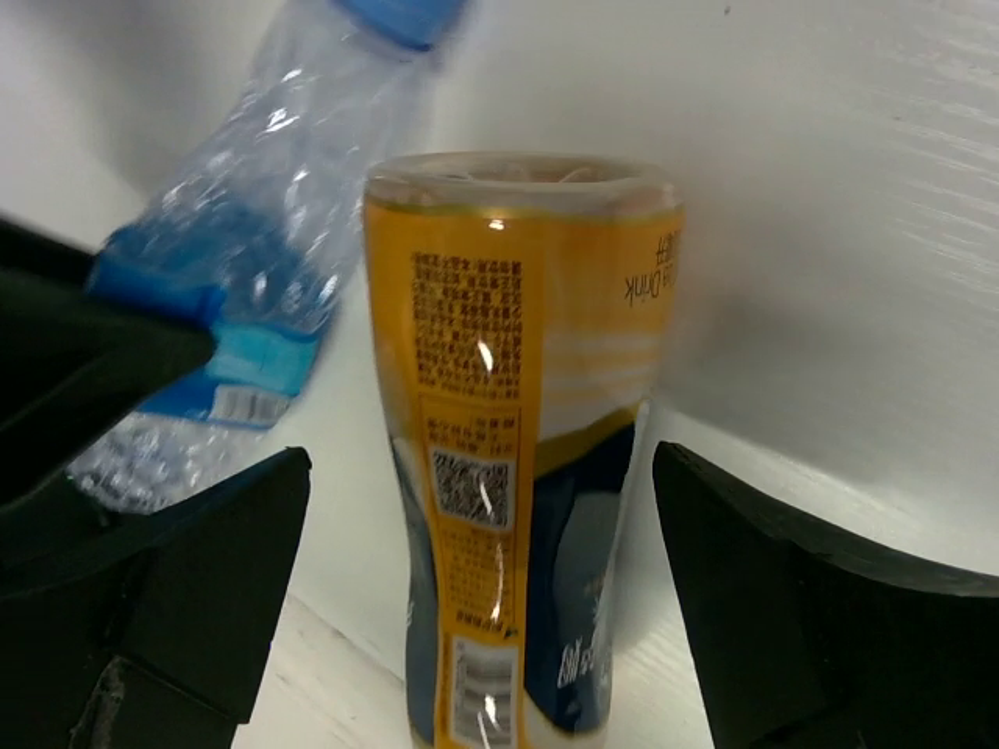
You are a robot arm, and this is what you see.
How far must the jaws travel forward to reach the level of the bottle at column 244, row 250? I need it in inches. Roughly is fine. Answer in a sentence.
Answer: The fingertips would come level with the bottle at column 244, row 250 after a forward move of 3 in.
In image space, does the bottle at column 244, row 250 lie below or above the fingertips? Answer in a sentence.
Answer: In the camera image, the bottle at column 244, row 250 is above the fingertips.
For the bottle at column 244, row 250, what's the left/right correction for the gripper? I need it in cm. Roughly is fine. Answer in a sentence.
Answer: The sideways correction needed to align the end effector with the bottle at column 244, row 250 is 7 cm to the left.
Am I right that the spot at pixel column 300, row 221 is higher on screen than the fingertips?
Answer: Yes.
